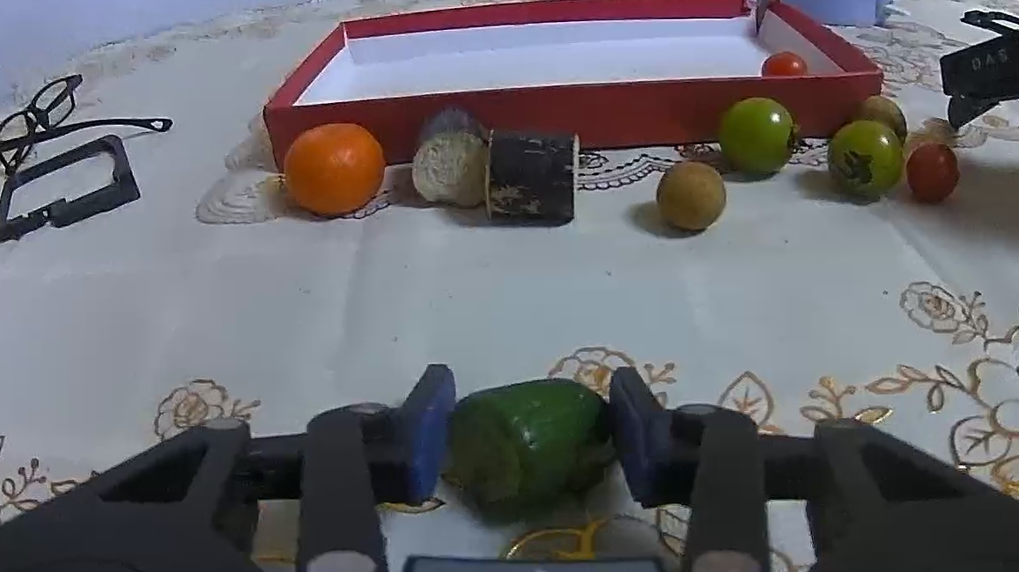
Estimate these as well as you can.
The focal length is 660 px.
Prompt: What's the as-the-crow-flies distance from the red tomato at pixel (933,172) to the red tray at pixel (554,106)?
A) 14.3 in B) 3.1 in C) 6.7 in
Response: C)

Prompt: Do you know how wide the brown round fruit is?
A) 0.5 in B) 1.0 in C) 0.3 in
Response: B)

Prompt: For the red tray and the dark cylinder, which is farther from the camera?
A) the red tray B) the dark cylinder
Response: A)

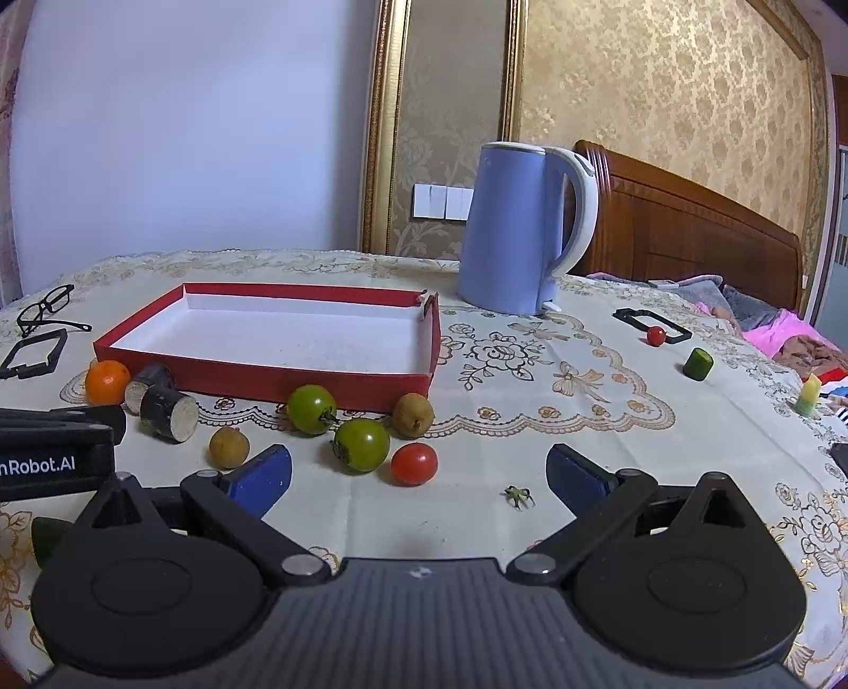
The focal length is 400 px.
Prompt: What's the as-the-crow-flies distance from the kettle at pixel (522,228) to the red tomato at pixel (415,463)?
A) 14.3 in B) 92.3 in C) 26.6 in D) 49.6 in
Response: A)

Prompt: Do you know how wide the red tomato is?
A) 8.8 in B) 1.1 in C) 2.2 in D) 4.5 in
Response: B)

Prompt: For the kettle and the small brownish fruit, which is farther from the camera?
A) the small brownish fruit B) the kettle
Response: B)

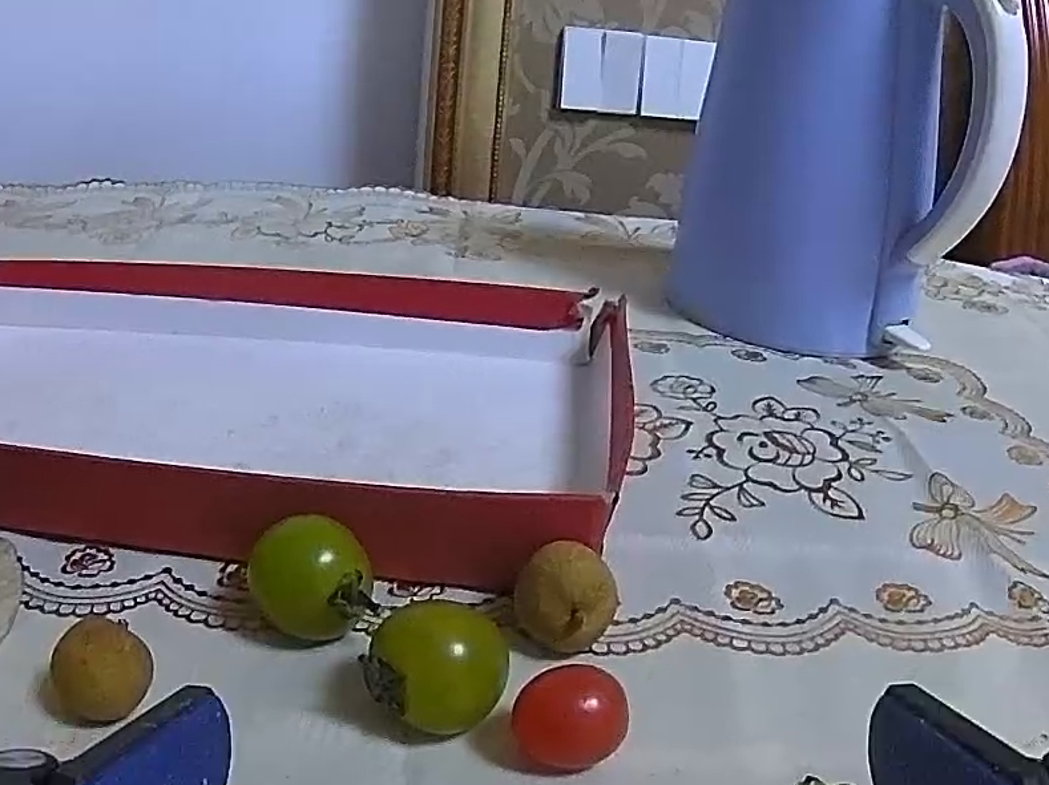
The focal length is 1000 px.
Prompt: What's the as-the-crow-flies distance from the red tray at pixel (245,509) to the red cherry tomato at pixel (569,717)?
A) 4.6 in B) 8.5 in
Response: A)

Prompt: Do you know how wide the red cherry tomato is?
A) 4.8 in B) 0.5 in C) 2.3 in D) 1.1 in
Response: D)

Prompt: For the red cherry tomato and the blue kettle, which is farther from the camera?
A) the blue kettle B) the red cherry tomato
Response: A)

